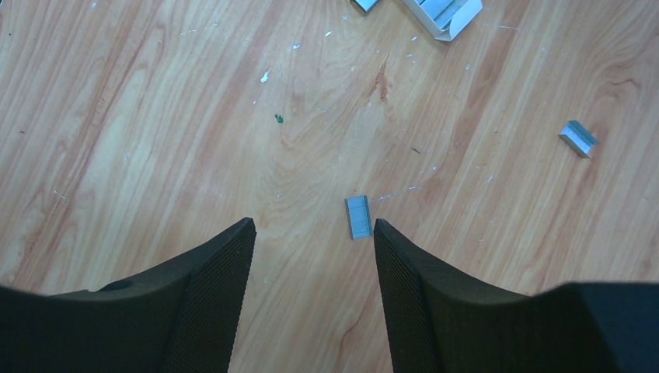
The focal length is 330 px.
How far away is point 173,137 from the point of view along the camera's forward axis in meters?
0.191

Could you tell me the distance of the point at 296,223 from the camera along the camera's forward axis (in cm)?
20.5

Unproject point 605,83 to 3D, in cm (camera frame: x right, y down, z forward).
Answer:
(19.6, -7.1, 23.2)

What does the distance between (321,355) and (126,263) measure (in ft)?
0.428

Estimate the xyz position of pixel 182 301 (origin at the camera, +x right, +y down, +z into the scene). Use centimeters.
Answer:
(-3.4, 2.7, 7.8)

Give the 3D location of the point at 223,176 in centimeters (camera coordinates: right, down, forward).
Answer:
(-6.0, -0.5, 19.6)

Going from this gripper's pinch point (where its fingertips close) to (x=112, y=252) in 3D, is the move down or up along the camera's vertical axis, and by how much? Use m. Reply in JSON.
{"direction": "down", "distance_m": 0.019}

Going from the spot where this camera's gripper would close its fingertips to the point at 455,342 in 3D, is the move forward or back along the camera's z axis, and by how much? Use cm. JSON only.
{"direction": "back", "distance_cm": 9.2}

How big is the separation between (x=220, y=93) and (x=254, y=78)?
22mm

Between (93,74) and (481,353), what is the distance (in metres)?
0.219

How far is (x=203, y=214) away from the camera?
0.643 feet

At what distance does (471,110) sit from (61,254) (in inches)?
10.24

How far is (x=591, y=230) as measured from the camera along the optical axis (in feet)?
0.778

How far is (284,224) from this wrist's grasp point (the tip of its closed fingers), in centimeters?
5.8

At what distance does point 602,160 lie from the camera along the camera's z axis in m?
0.235

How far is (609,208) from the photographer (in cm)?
23.8

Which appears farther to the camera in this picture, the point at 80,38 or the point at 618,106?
the point at 618,106

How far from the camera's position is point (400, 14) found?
207 mm

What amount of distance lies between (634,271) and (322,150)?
0.814 ft

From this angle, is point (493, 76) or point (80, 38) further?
point (493, 76)

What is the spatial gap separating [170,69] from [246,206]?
8.9cm

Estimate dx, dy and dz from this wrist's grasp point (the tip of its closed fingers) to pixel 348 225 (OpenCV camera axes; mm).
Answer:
(20, 6, 61)

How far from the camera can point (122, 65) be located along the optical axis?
7.27 inches

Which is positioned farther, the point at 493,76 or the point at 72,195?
the point at 493,76

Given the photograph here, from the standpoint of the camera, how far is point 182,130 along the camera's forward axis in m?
0.191
